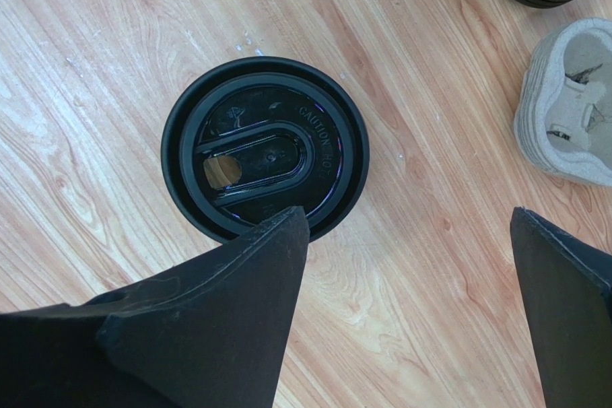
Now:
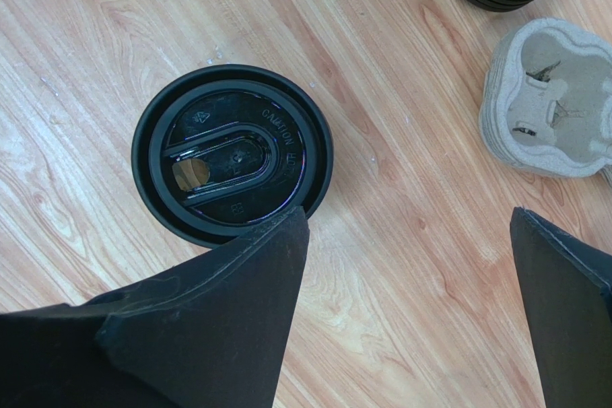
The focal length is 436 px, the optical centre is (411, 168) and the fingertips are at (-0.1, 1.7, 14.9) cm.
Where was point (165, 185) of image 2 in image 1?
[195, 182]
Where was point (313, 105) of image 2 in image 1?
[351, 103]
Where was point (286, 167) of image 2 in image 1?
[321, 169]
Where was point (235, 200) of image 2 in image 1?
[267, 201]
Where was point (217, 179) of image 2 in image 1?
[249, 178]
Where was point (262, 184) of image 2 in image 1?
[296, 185]
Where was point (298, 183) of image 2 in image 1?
[333, 186]
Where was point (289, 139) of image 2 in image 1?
[326, 139]
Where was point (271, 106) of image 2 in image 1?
[309, 104]
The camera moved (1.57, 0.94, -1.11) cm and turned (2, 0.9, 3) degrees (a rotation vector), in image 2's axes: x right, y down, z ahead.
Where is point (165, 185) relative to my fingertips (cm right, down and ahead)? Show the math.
Same point in image 1: (195, 182)
Lens distortion: small
Corrected for the turn = (195, 182) rotated by (-2, -0.9, -3) degrees = (187, 209)
Parallax in y = 209 - 185 = 24 px
Pixels from centre = 209 - 168 = 41 px
Depth = (focal length · move down - pixels from centre · move ahead) / parallax = (436 · 0.94 - 41 · (-1.11)) / 24 = (409.84 - (-45.51)) / 24 = 455.35 / 24 = 19.0 cm
Right of the camera = (x - centre x) · depth / focal length = (165 - 411) · 19.0 / 436 = -10.7 cm
Down from the camera = (y - centre y) · depth / focal length = (185 - 168) · 19.0 / 436 = 0.7 cm
Offset = (right, down, depth) - fingertips = (-10.7, 0.7, 19.0) - (-0.1, 1.7, 14.9) = (-10.6, -1.0, 4.1) cm
Between the fingers? no
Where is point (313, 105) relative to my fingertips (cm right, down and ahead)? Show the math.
Same point in image 1: (351, 103)
Lens distortion: small
Corrected for the turn = (351, 103) rotated by (-2, -0.9, -3) degrees = (341, 122)
Parallax in x = 341 - 313 = 28 px
Pixels from centre = 341 - 411 = -70 px
Depth = (focal length · move right - pixels from centre · move ahead) / parallax = (436 · 1.57 - (-70) · (-1.11)) / 28 = (684.52 - 77.7) / 28 = 606.82 / 28 = 21.7 cm
Right of the camera = (x - centre x) · depth / focal length = (313 - 411) · 21.7 / 436 = -4.9 cm
Down from the camera = (y - centre y) · depth / focal length = (105 - 168) · 21.7 / 436 = -3.1 cm
Offset = (right, down, depth) - fingertips = (-4.9, -3.1, 21.7) - (-0.1, 1.7, 14.9) = (-4.8, -4.8, 6.8) cm
Between the fingers? no
